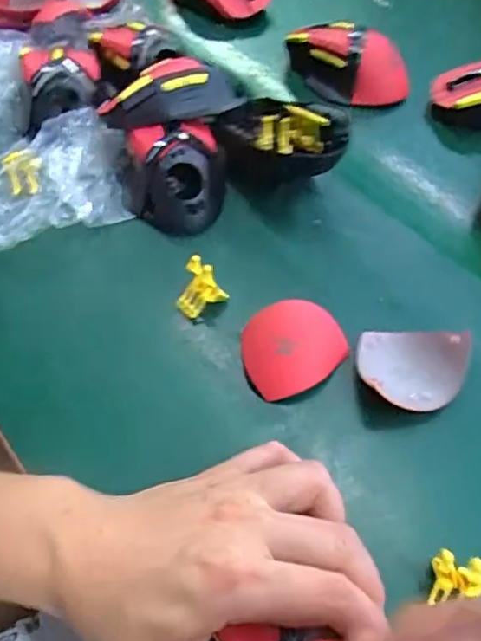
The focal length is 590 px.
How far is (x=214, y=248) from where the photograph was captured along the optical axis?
1.382 ft

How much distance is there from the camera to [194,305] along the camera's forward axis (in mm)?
376

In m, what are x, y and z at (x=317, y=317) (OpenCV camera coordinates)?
(0.045, -0.001, 0.347)

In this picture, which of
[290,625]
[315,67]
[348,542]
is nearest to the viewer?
[290,625]

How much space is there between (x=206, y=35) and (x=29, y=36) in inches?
6.45

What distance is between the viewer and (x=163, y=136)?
432 mm

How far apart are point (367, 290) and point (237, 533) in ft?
0.69

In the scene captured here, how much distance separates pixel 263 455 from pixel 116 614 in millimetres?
102

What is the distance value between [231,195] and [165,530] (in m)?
0.26

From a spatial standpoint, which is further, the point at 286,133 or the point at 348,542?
the point at 286,133

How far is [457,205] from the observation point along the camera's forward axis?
469mm

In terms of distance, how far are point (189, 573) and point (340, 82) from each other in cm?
45.6

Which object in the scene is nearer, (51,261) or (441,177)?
(51,261)

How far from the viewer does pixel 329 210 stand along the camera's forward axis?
0.43 metres

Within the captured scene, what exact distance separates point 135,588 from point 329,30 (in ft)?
1.55

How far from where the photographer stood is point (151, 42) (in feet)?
1.65

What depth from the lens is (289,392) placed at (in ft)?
1.12

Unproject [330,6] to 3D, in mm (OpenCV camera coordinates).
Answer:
(93, -322, 640)

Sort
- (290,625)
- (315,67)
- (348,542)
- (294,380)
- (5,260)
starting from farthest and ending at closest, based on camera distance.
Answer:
1. (315,67)
2. (5,260)
3. (294,380)
4. (348,542)
5. (290,625)

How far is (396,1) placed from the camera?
0.65 m

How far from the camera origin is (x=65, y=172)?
1.412 ft

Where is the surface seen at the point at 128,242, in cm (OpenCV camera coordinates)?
(-8.0, -5.5, 42.3)

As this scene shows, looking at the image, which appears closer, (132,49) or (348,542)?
(348,542)
